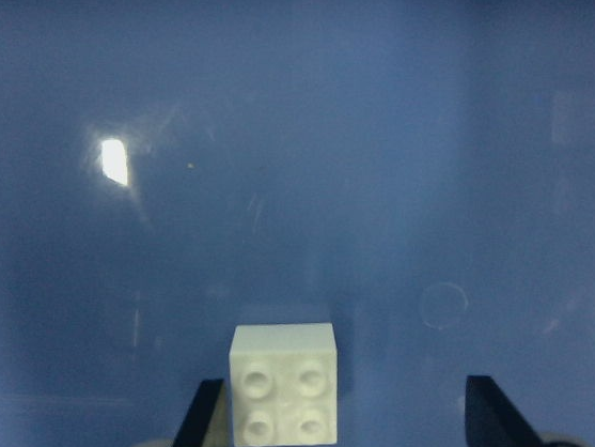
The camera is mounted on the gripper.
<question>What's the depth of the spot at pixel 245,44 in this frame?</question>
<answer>about 5.8 inches</answer>
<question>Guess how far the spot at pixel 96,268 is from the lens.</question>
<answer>about 6.4 inches</answer>
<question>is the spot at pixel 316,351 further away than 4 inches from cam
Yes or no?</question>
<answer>yes</answer>
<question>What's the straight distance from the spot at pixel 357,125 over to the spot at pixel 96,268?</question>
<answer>about 3.8 inches</answer>
